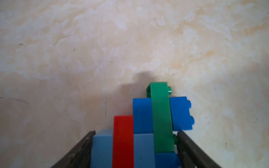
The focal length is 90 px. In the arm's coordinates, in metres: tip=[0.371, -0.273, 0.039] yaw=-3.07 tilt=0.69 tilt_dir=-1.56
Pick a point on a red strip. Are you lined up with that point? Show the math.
Red strip: pixel (123, 138)
Spot straight below the gripper: (134, 129)
Offset right in the image ≈ -0.011 m
Offset up in the image ≈ 0.004 m
Image right, in the arm's axes = (cos(yaw), sin(yaw)) = (cos(-3.07), sin(-3.07)) = (-0.997, -0.072)
Image up, in the arm's axes = (-sin(yaw), cos(yaw)) = (0.072, -0.997)
Move = offset right × image right + offset up × image up = -0.011 × (-0.997, -0.072) + 0.004 × (0.072, -0.997) = (0.011, -0.003) m
New position = tip + move = (0.371, -0.273) + (0.011, -0.003) = (0.382, -0.276) m
Distance to move = √(0.011² + (-0.003)²) = 0.011 m
Lined up (within 0.02 m)? 0.011 < 0.02, so yes
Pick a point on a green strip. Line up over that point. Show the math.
Green strip: pixel (160, 113)
Spot straight below the gripper: (134, 129)
Offset right in the image ≈ 0.022 m
Offset up in the image ≈ 0.022 m
Image right, in the arm's axes = (cos(yaw), sin(yaw)) = (cos(-3.07), sin(-3.07)) = (-0.997, -0.072)
Image up, in the arm's axes = (-sin(yaw), cos(yaw)) = (0.072, -0.997)
Move = offset right × image right + offset up × image up = 0.022 × (-0.997, -0.072) + 0.022 × (0.072, -0.997) = (-0.020, -0.024) m
New position = tip + move = (0.371, -0.273) + (-0.020, -0.024) = (0.351, -0.297) m
Distance to move = √((-0.020)² + (-0.024)²) = 0.031 m
Lined up before moving (within 0.02 m)? 0.031 ≥ 0.02, so no
